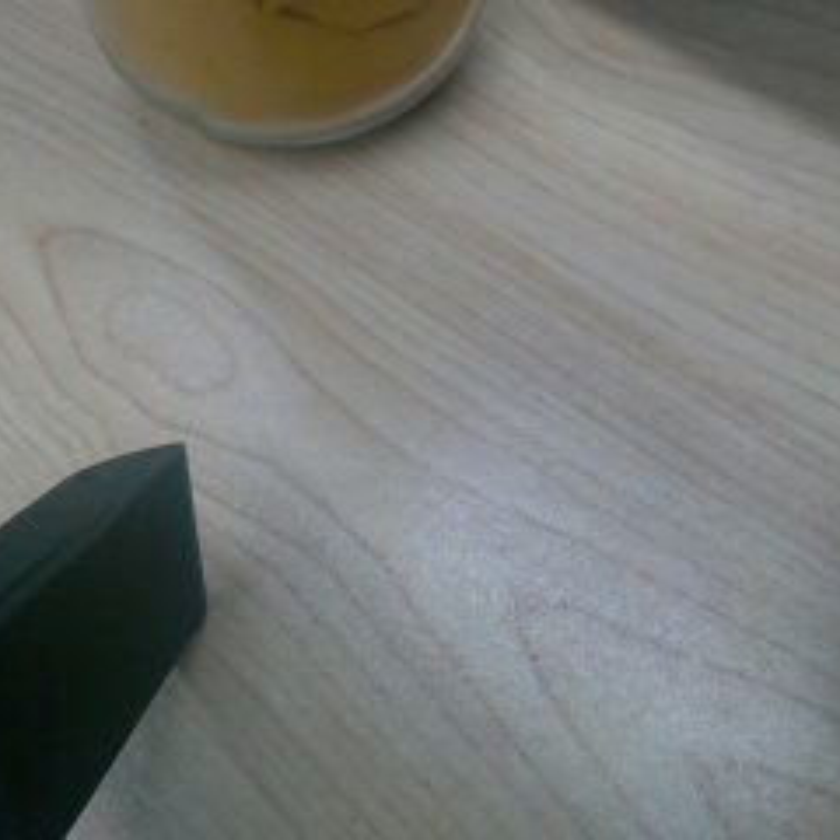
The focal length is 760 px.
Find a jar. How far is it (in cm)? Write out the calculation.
Position in the image: (281, 71)
Edge pixels: (120, 73), (449, 73)
Apparent size = 449 − 120 = 329 px
True size ≈ 5.0 cm
Depth = focal length × true size ÷ apparent size = 760 × 5.0 ÷ 329 = 11.6 cm
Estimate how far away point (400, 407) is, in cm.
10.5
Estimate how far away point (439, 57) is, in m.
0.120
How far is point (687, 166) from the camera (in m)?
0.124
